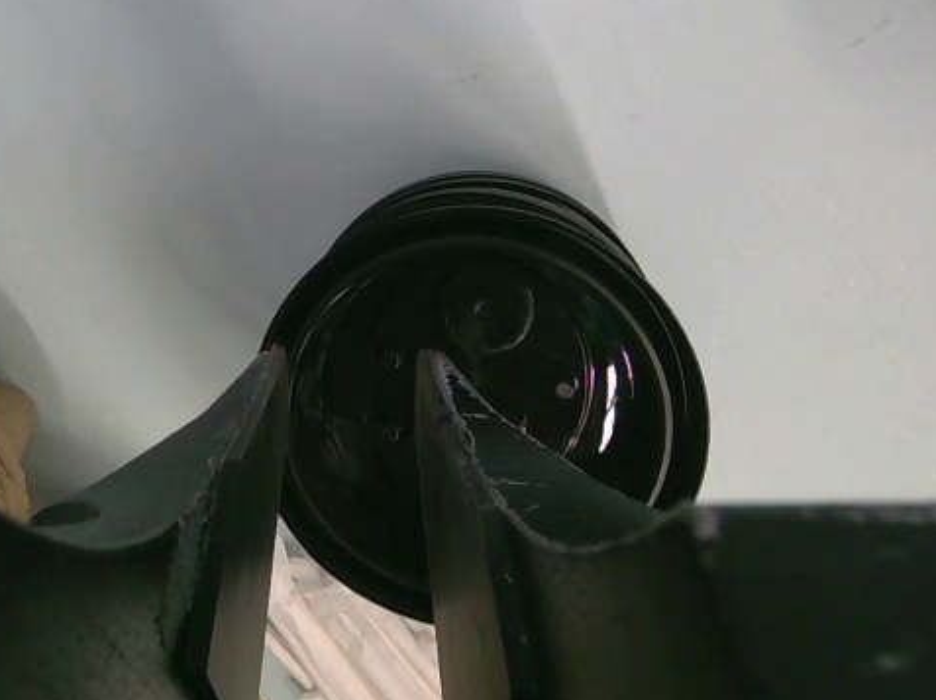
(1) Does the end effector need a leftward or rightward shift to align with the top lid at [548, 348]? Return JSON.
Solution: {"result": "right"}
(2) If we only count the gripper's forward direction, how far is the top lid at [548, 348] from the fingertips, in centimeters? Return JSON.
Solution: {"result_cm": 0.8}
